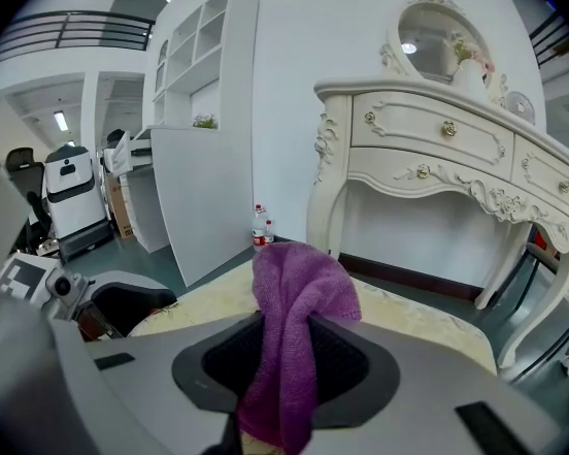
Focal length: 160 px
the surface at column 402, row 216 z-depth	64.5 centimetres.
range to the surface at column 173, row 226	62.2 centimetres.
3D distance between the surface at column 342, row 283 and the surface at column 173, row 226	75.0 centimetres.
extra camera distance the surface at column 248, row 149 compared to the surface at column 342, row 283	80.3 centimetres.
